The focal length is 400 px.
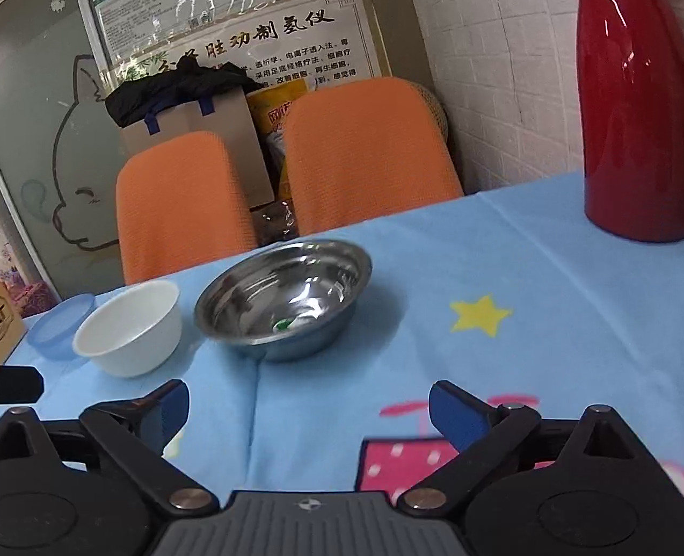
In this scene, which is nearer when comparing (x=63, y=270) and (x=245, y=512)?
(x=245, y=512)

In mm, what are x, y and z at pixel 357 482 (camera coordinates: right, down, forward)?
(10, 107, 192)

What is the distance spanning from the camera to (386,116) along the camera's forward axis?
0.85 m

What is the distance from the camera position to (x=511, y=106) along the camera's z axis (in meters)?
0.72

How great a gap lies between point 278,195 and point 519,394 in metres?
1.07

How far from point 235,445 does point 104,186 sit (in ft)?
4.85

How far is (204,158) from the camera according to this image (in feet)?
2.74

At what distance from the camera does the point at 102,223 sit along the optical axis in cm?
141.2

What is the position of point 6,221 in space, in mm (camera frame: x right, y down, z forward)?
(-1528, -273, 1353)

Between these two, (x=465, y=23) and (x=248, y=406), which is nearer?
(x=248, y=406)

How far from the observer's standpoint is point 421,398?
0.23m

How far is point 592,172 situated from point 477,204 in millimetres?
148

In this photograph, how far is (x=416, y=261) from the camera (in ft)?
1.22

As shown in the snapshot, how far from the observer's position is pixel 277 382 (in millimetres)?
275

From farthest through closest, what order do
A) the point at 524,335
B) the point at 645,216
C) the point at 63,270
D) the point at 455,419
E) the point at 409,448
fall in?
the point at 63,270, the point at 645,216, the point at 524,335, the point at 409,448, the point at 455,419

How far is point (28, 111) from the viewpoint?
114.5 centimetres

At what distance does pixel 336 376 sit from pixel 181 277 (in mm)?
299

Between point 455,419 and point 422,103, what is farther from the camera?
point 422,103

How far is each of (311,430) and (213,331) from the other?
0.10 metres

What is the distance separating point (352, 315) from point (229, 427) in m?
0.13

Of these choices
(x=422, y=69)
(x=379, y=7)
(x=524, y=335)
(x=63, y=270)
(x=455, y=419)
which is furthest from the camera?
(x=63, y=270)

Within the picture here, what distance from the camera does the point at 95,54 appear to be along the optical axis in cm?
106.1

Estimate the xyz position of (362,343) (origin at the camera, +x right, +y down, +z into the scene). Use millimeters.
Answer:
(15, 48, 291)
